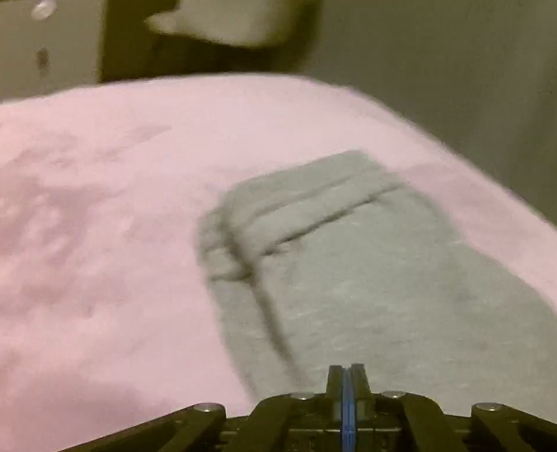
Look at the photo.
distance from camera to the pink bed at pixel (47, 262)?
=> About 23.9 centimetres.
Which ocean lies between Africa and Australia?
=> The Indian Ocean lies between Africa and Australia.
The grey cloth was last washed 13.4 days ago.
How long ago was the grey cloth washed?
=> 13.4 days ago
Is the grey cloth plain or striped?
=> Plain
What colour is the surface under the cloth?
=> Pink
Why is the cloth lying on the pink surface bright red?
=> It isn't red; it's grey.
